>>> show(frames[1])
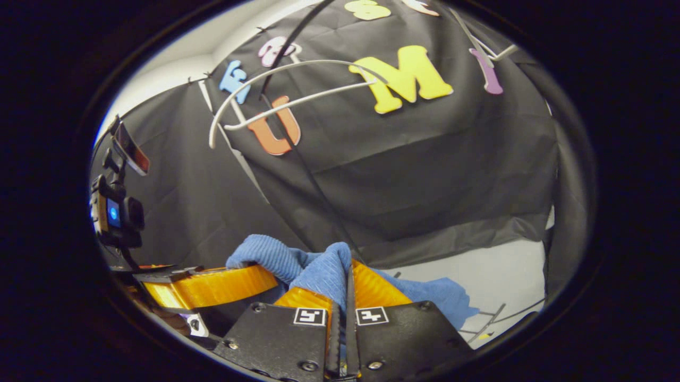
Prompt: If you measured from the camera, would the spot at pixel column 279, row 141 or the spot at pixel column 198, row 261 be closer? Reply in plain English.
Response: The spot at pixel column 279, row 141 is in front.

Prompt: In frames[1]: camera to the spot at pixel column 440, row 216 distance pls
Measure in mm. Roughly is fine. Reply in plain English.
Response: Somewhere near 844 millimetres.

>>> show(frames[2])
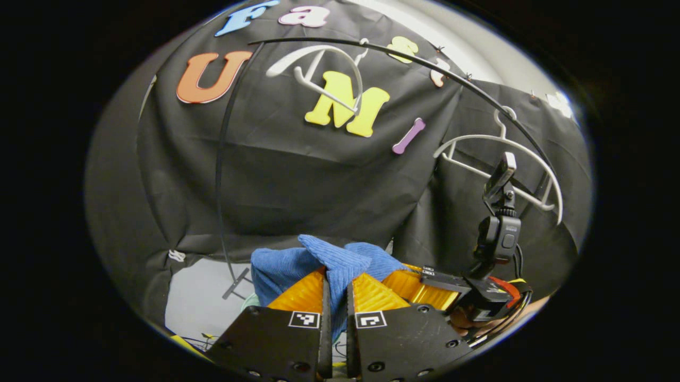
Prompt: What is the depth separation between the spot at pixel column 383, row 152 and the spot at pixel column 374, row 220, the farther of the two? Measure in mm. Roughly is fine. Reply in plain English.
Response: Looks like 250 millimetres.

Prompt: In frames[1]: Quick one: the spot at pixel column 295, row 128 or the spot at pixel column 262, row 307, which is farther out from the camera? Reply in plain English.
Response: Farther: the spot at pixel column 295, row 128

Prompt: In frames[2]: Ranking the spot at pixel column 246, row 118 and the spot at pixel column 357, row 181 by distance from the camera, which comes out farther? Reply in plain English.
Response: The spot at pixel column 357, row 181, by depth.

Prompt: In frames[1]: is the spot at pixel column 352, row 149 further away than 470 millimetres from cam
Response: Yes.

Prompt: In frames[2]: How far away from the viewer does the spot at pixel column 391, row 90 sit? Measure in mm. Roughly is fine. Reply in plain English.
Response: It's 604 millimetres away.

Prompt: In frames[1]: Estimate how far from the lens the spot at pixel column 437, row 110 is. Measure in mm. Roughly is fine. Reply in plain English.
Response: About 509 millimetres from the camera.

